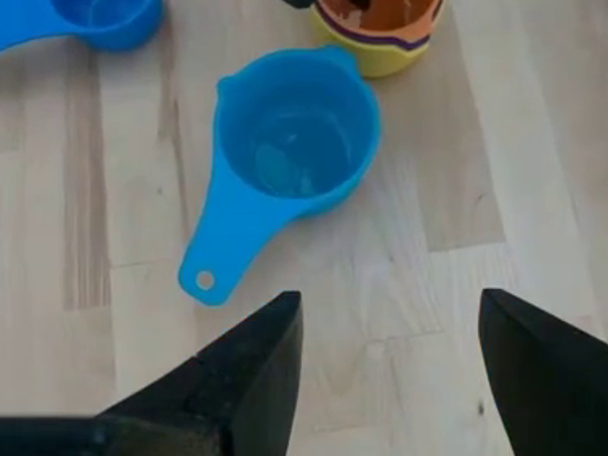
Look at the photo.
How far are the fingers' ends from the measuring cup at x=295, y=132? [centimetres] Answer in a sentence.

Right now, the measuring cup at x=295, y=132 is 22.7cm from the gripper tips.

